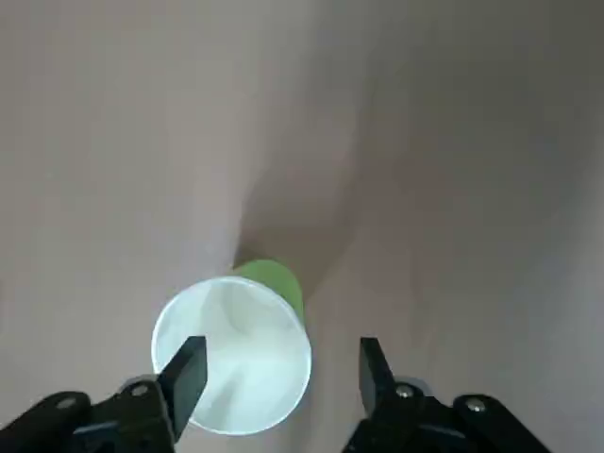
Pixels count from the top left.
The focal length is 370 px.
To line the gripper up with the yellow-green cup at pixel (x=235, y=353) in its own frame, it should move 3 cm left and 3 cm down.
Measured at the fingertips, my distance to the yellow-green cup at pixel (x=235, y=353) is 8 cm.
